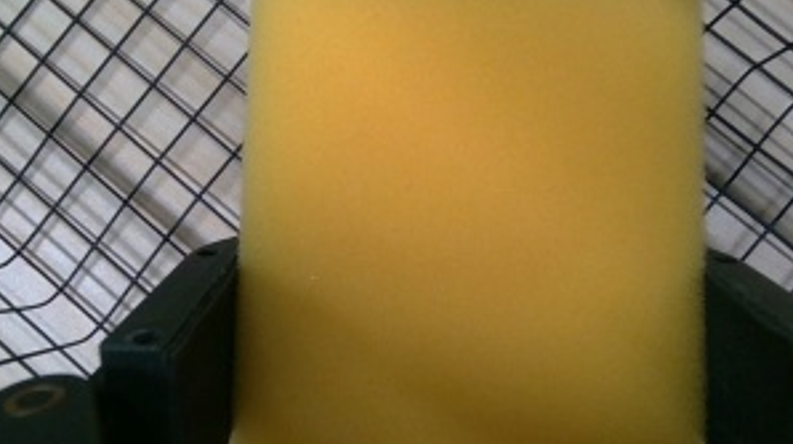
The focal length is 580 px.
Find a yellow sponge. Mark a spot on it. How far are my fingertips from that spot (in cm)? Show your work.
Where the fingertips would meet: pixel (444, 262), depth ≈ 11.2 cm
Yellow sponge: pixel (467, 405), depth ≈ 8.0 cm
Ahead = object depth − fingertip depth = 8.0 − 11.2 = -3.2 cm
Right of the fingertips ≈ 0.1 cm
Down from the fingertips ≈ 1.8 cm
Total distance = √(ahead² + right² + down²) = √((-3.2)² + 0.1² + 1.8²) = 3.7 cm
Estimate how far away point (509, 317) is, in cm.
8.1
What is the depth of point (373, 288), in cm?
8.1
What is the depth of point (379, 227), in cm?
8.2
